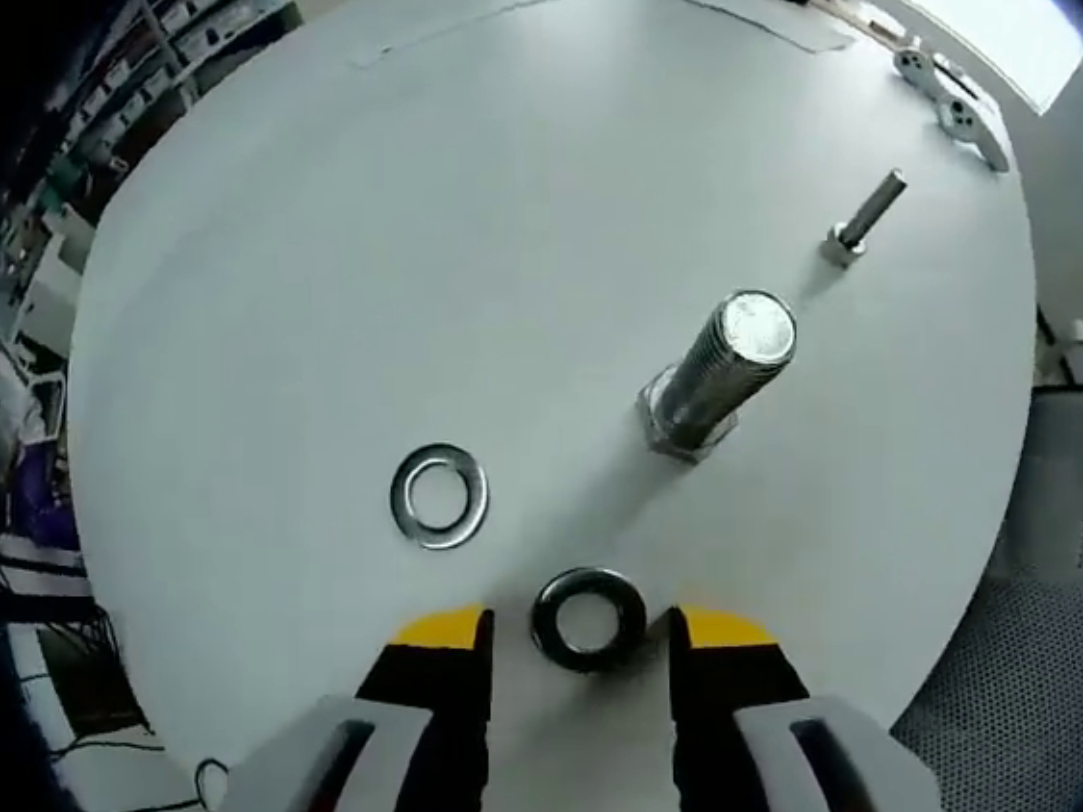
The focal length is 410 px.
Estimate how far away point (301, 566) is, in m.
0.129
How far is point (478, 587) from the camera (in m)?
0.128
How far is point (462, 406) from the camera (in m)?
0.142
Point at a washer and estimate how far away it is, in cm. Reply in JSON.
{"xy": [437, 455], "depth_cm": 13.7}
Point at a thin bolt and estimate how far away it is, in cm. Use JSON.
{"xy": [885, 195], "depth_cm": 10.5}
